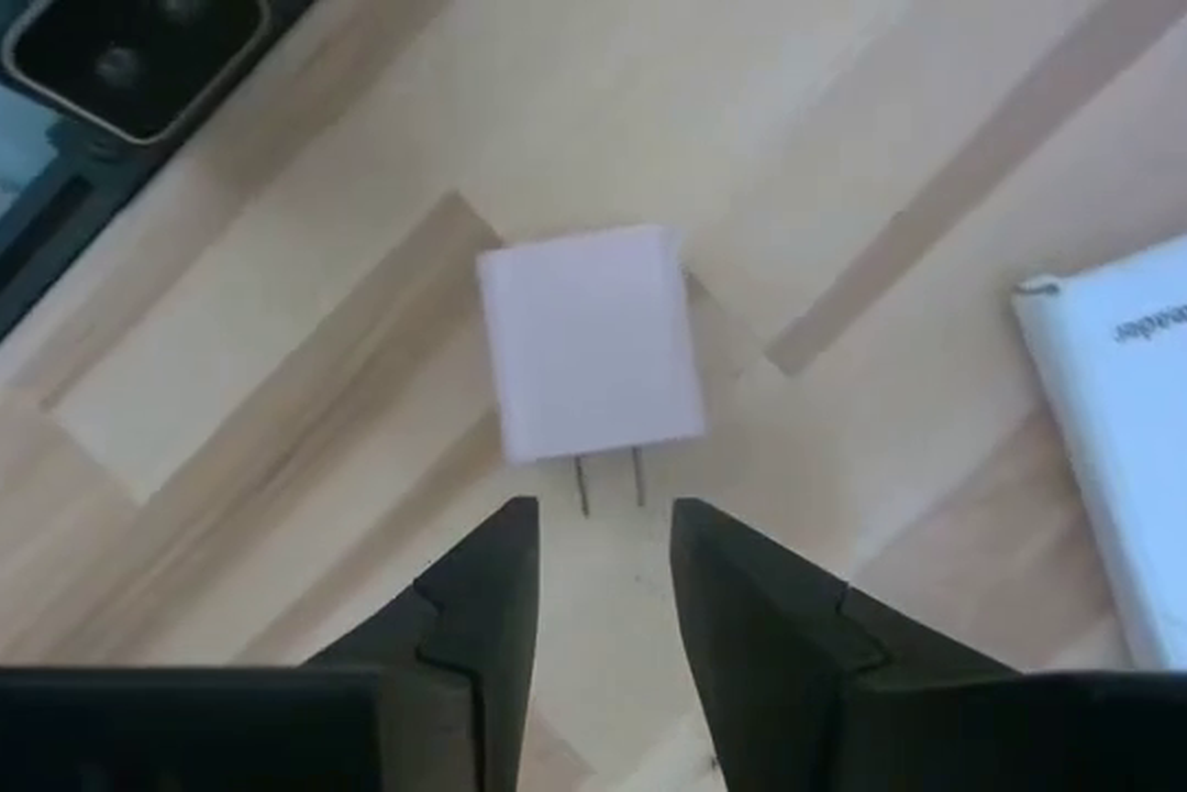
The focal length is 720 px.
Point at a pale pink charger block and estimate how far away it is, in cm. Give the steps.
Pixel: (583, 293)
Opposite edges: (576, 235), (606, 446)
Size in the image = sqrt((606 - 576)^2 + (446 - 235)^2) = 213 px
Real size: about 4.3 cm
Distance from the camera = focal length * real size / size in the image = 720 * 4.3 / 213 = 14.5 cm
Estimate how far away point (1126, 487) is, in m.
0.15
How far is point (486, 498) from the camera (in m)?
0.17
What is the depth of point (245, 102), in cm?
17.0
